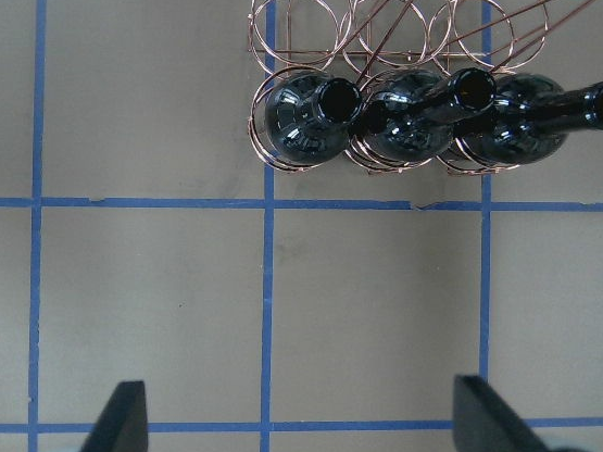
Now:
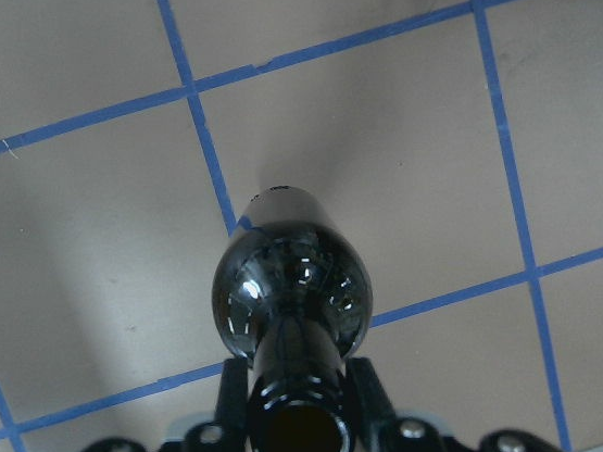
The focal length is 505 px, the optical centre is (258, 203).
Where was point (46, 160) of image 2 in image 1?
out of view
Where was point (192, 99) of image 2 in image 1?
[36, 209]
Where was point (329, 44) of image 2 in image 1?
[150, 200]
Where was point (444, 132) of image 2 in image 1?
[221, 290]
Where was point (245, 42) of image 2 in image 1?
[88, 181]
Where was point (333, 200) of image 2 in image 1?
[120, 318]
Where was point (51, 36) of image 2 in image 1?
out of view
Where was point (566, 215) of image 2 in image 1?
[304, 386]
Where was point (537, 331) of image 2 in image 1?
out of view
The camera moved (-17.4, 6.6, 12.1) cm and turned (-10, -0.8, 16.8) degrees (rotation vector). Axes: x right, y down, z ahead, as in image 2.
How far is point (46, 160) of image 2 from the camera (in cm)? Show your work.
Same point in image 1: out of view, so can't triangulate
Depth by eye ≈ 41.1 cm
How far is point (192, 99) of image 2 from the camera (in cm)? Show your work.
Same point in image 1: (36, 209)
Lens distortion: small
Without the rotation = (36, 209) rotated by (10, 0.8, -16.8) degrees = (42, 185)
Parallax in x = 42 − 192 = -150 px
Pixels from centre = 42 − 258 = -216 px
Depth = (focal length × move right − pixels from centre × move ahead) ÷ parallax = (505 × (-17.4) − (-216) × 12.1) ÷ (-150) = (-8787 − (-2613.6)) ÷ (-150) = -6173.4 ÷ (-150) = 41.2 cm
